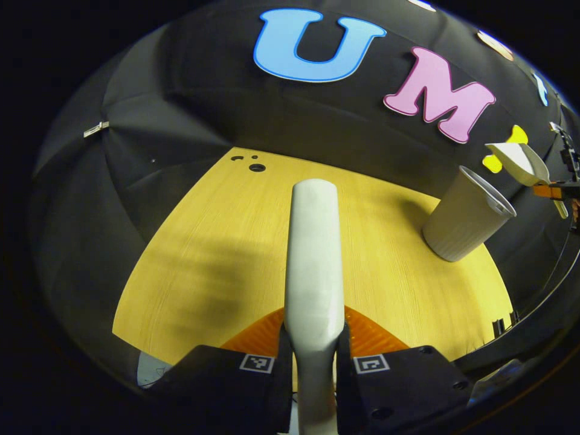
**Question:** Is the grey ribbed garbage bin at (464, 215) farther from the camera than the pale broom handle at (314, 254)?
**Answer:** yes

**Question:** From this vantage point, how far off is the yellow desktop at (215, 259)?
**Answer:** Approximately 32.7 cm.

**Question:** What's the distance to the surface at (376, 264) from the camera position?
**Answer:** It's about 37.4 cm away.

